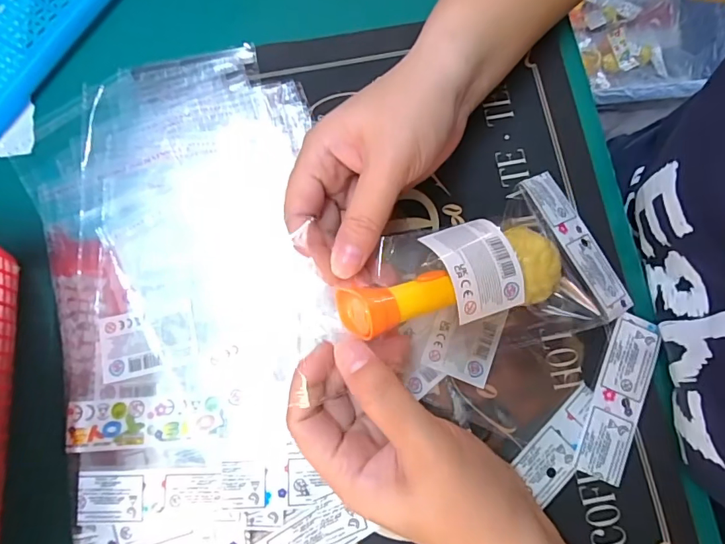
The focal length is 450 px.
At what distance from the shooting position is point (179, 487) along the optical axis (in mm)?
256

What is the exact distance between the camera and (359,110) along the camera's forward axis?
0.731 feet

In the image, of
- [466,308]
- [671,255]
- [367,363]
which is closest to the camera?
[367,363]

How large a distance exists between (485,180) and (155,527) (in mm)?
287

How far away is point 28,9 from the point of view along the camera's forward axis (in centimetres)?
32.2

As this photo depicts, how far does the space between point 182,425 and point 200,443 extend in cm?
1.5

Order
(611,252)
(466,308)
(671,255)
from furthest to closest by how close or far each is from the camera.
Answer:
(611,252) > (671,255) > (466,308)

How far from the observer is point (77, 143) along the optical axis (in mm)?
307

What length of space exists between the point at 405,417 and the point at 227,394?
0.122 metres

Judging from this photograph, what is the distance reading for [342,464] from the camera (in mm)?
204

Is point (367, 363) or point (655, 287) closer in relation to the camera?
point (367, 363)

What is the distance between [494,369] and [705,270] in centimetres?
12.1

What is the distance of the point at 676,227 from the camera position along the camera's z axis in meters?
0.239

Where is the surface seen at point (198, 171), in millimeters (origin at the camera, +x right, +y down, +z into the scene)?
(-107, -65, 293)

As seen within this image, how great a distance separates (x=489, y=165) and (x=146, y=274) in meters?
0.231

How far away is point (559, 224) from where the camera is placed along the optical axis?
0.276 meters

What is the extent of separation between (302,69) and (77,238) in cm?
18.8

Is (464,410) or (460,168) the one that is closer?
(464,410)

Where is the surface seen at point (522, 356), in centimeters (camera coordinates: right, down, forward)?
(9.7, 5.1, 27.2)

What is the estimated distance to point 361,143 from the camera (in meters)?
0.225

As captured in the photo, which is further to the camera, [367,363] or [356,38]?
[356,38]

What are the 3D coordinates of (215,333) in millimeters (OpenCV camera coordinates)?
(-89, 37, 271)

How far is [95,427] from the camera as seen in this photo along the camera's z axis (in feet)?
0.870
